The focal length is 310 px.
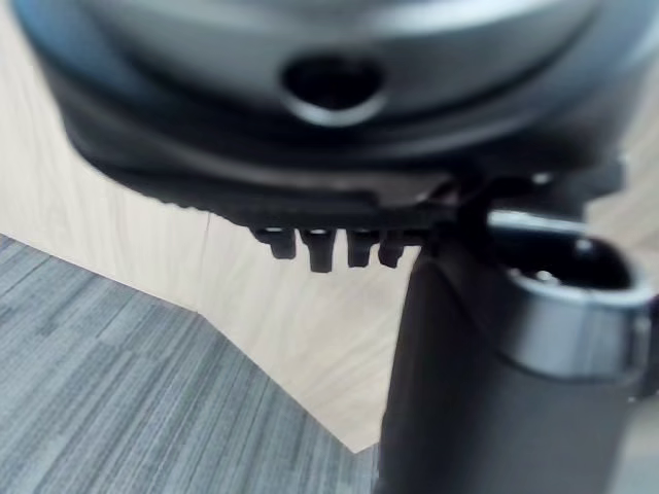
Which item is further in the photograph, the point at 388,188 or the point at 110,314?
the point at 110,314

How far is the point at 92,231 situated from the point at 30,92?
0.24 metres

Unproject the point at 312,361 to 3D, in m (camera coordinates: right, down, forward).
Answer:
(-0.063, 0.195, 0.628)

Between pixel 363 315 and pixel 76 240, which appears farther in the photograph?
pixel 76 240

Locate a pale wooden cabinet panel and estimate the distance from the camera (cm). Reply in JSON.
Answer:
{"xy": [300, 329], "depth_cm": 57.3}

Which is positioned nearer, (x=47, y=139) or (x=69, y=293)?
(x=47, y=139)

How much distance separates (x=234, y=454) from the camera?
0.55 m

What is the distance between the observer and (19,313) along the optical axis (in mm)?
537

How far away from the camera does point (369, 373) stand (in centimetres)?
58.2

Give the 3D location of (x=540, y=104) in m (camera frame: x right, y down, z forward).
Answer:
(0.028, -0.023, 0.043)

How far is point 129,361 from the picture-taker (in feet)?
1.85

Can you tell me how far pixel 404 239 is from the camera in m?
0.07

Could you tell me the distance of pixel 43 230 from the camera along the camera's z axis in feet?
1.82

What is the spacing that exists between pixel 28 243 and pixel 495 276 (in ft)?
2.83

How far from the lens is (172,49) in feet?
0.12

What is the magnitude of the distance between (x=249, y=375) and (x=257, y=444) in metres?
0.13

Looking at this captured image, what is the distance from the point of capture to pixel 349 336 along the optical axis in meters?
0.53

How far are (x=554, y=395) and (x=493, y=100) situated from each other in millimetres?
43
